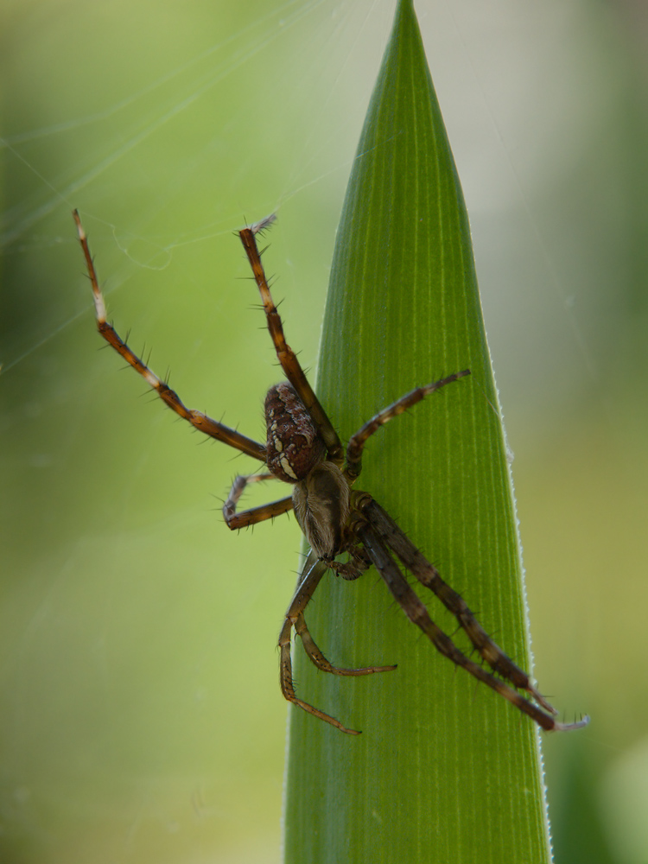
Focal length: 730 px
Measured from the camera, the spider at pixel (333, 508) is 3.6 centimetres away.
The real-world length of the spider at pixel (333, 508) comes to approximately 3.4 centimetres.
